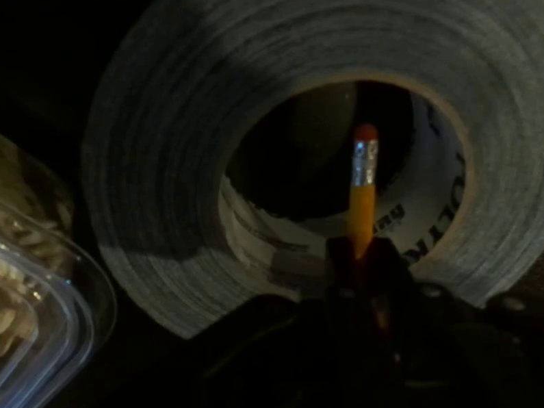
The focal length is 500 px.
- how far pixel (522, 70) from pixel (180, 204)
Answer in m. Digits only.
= 0.103
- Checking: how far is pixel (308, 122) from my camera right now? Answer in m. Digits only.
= 0.192
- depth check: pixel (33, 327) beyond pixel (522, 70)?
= Yes
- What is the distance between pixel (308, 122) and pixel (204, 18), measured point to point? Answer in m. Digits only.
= 0.078
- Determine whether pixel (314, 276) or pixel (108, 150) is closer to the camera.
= pixel (108, 150)
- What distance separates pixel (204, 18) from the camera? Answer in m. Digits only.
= 0.120
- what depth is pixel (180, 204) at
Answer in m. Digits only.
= 0.148
